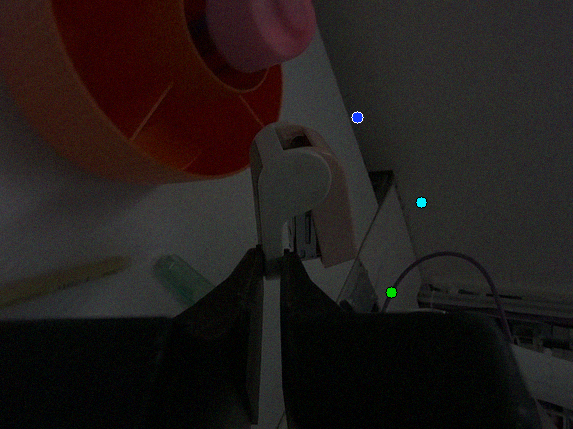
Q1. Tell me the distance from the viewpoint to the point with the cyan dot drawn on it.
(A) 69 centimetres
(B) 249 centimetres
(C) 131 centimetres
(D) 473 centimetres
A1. A

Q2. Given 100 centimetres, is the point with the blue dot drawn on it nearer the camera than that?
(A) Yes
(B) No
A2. A

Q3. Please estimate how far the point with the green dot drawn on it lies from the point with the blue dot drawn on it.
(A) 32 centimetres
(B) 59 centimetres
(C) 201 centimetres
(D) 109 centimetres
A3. A

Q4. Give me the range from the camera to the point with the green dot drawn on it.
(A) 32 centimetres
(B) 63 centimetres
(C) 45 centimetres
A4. B

